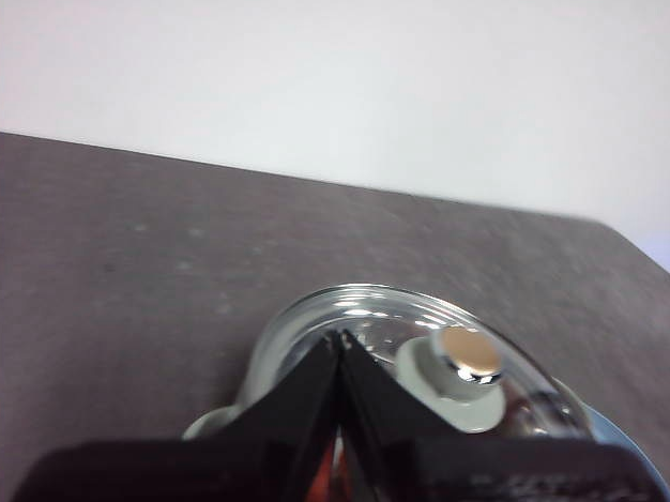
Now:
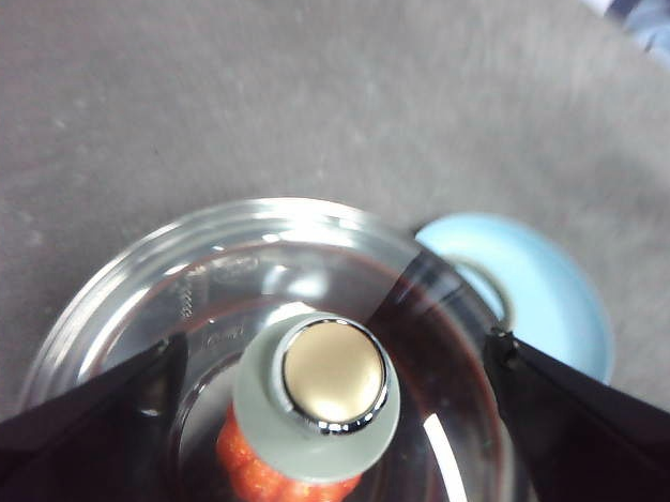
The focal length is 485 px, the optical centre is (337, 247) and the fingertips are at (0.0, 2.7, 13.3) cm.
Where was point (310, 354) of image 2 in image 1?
[455, 341]
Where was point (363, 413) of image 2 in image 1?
[487, 375]
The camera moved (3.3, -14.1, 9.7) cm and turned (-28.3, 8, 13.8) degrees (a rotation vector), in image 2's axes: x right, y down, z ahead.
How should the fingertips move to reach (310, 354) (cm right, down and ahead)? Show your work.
Match in image 1: (455, 341)
Lens distortion: small
Corrected for the turn = (455, 341) rotated by (28.3, -8, -13.8) degrees = (377, 75)
Parallax in y = 75 - 354 = -279 px
Pixels from centre = 75 - 247 = -172 px
Depth = (focal length * move down - pixels from centre * move ahead) / parallax = (485 * (-14.1) - (-172) * 9.7) / (-279) = (-6838.5 - (-1668.4)) / (-279) = -5170.1 / (-279) = 18.5 cm
Right of the camera = (x - centre x) * depth / focal length = (310 - 337) * 18.5 / 485 = -1.0 cm
Down from the camera = (y - centre y) * depth / focal length = (354 - 247) * 18.5 / 485 = 4.1 cm
From the fingertips = (right, down, depth) - fingertips = (-1.0, 4.1, 18.5) - (0.0, 2.7, 13.3) = (-1.0, 1.4, 5.2) cm
Between the fingers? no
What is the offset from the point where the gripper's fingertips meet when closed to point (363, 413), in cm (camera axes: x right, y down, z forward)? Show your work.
Match in image 1: (487, 375)
Lens distortion: small
Corrected for the turn = (487, 375) rotated by (28.3, -8, -13.8) degrees = (412, 101)
Parallax in y = 101 - 413 = -312 px
Pixels from centre = 101 - 247 = -146 px
Depth = (focal length * move down - pixels from centre * move ahead) / parallax = (485 * (-14.1) - (-146) * 9.7) / (-312) = (-6838.5 - (-1416.2)) / (-312) = -5422.3 / (-312) = 17.4 cm
Right of the camera = (x - centre x) * depth / focal length = (363 - 337) * 17.4 / 485 = 0.9 cm
Down from the camera = (y - centre y) * depth / focal length = (413 - 247) * 17.4 / 485 = 6.0 cm
From the fingertips = (right, down, depth) - fingertips = (0.9, 6.0, 17.4) - (0.0, 2.7, 13.3) = (0.9, 3.3, 4.1) cm
Between the fingers? no
